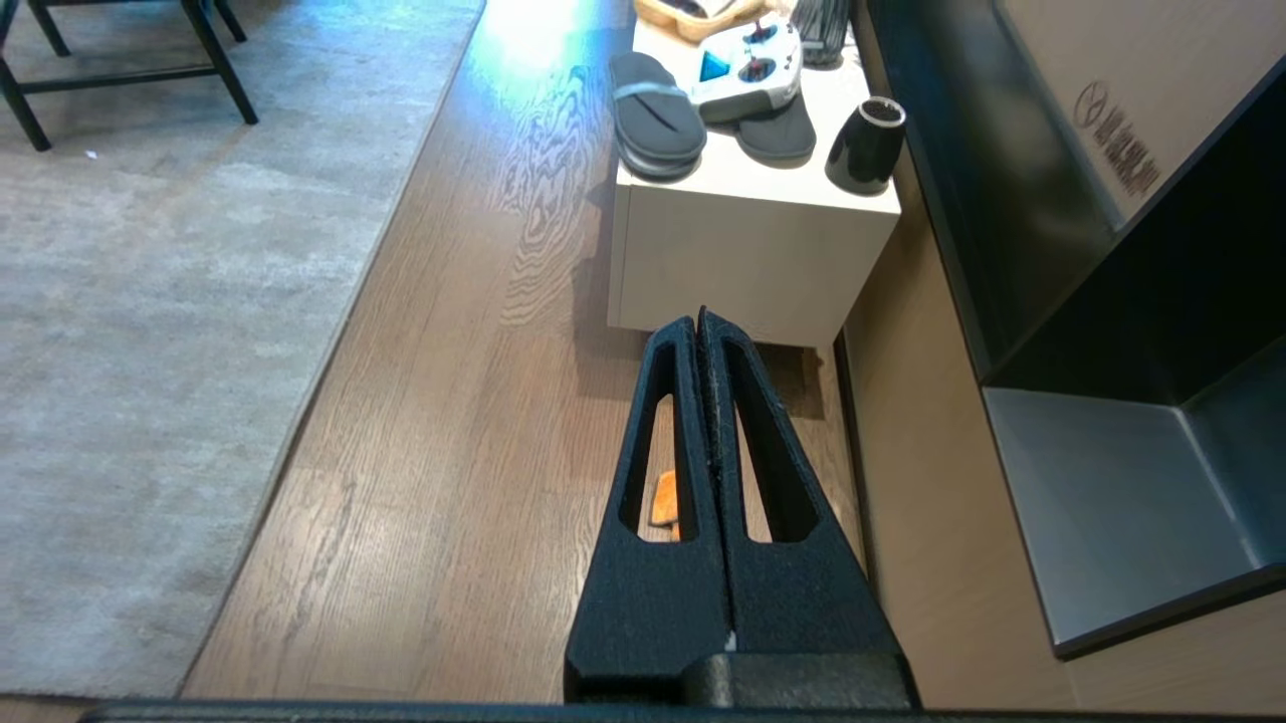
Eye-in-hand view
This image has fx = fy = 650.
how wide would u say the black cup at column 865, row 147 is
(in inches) Approx. 3.3 in.
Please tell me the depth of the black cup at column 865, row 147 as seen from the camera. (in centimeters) Approx. 84.4 cm.
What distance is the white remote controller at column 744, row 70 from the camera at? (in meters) Approx. 0.916 m.
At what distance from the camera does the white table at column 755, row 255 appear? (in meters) Approx. 0.938 m.
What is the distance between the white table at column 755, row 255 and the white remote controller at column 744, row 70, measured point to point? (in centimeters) Approx. 26.0 cm.
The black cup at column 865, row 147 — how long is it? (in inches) Approx. 5.0 in.
